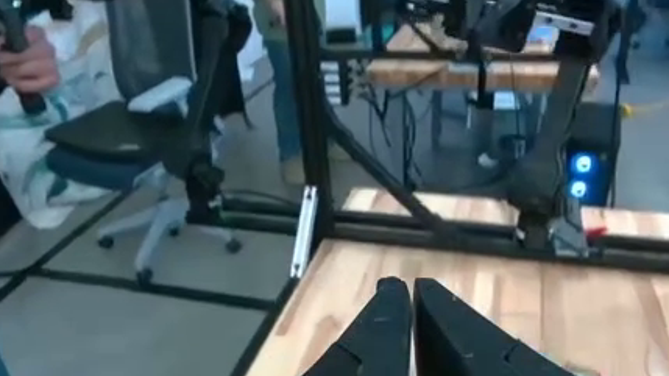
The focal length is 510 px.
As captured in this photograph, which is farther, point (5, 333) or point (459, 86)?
point (5, 333)

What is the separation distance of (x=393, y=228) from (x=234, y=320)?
1219mm

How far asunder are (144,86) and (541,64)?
162.2 cm

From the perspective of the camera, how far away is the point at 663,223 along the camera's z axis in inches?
32.98

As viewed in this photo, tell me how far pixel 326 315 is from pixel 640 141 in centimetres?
291.0

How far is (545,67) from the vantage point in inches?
65.59

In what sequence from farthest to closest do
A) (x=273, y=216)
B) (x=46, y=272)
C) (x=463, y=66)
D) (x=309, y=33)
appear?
(x=46, y=272) → (x=463, y=66) → (x=273, y=216) → (x=309, y=33)

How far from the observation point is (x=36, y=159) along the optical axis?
264.8cm

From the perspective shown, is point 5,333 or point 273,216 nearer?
point 273,216

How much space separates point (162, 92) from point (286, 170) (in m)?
1.021

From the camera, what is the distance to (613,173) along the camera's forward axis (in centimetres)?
199.1

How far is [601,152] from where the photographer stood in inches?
76.90

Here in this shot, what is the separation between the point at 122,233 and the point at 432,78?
1.647 m

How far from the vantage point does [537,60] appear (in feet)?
5.629

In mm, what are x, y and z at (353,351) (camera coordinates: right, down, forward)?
(3, 23, 70)

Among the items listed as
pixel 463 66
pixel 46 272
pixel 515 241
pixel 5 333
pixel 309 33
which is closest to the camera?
pixel 309 33

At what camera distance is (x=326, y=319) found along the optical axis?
2.423ft

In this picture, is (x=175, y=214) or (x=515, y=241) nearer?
(x=515, y=241)

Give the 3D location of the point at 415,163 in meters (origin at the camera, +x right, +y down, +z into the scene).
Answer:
(0.452, -0.136, 2.797)

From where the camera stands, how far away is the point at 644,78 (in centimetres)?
385.5

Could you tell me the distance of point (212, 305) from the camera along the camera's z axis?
2.023m

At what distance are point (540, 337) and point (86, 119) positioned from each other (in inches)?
82.25

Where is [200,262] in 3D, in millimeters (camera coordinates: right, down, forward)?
(-589, 334, 2282)
